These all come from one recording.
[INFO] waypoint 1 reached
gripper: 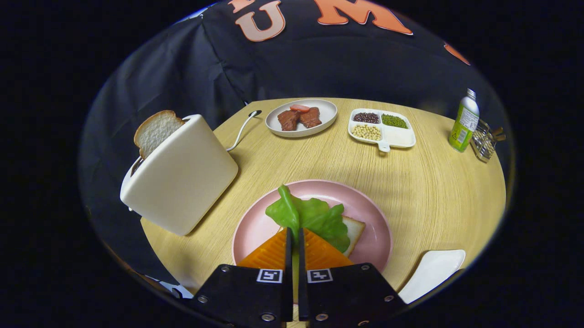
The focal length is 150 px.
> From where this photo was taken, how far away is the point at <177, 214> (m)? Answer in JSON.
{"estimate_m": 0.186}
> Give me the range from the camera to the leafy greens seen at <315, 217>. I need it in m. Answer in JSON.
{"estimate_m": 0.150}
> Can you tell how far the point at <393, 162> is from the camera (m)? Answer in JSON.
{"estimate_m": 0.238}
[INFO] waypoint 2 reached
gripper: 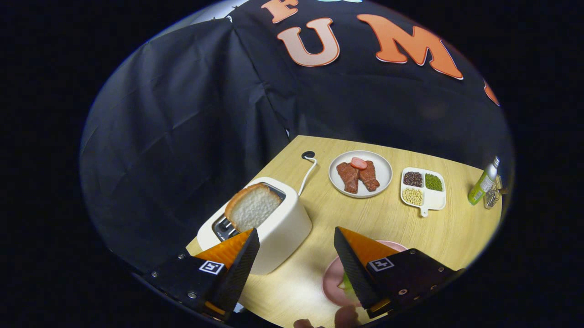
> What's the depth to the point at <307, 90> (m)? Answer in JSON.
{"estimate_m": 0.704}
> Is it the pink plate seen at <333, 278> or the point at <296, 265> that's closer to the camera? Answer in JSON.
{"estimate": "pink plate seen at <333, 278>"}
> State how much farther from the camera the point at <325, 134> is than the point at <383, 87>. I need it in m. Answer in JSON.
{"estimate_m": 0.465}
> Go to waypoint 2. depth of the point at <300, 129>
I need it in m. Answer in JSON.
{"estimate_m": 0.990}
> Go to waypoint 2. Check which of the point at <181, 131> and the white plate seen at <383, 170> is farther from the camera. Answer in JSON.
{"estimate": "point at <181, 131>"}
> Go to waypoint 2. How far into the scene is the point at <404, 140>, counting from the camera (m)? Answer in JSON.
{"estimate_m": 0.530}
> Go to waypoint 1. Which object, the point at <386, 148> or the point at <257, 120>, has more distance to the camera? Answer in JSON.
{"estimate": "point at <257, 120>"}
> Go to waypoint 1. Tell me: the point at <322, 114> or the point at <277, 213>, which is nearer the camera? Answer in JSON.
{"estimate": "point at <277, 213>"}
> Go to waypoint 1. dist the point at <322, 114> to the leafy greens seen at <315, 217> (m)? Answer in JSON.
{"estimate_m": 0.357}
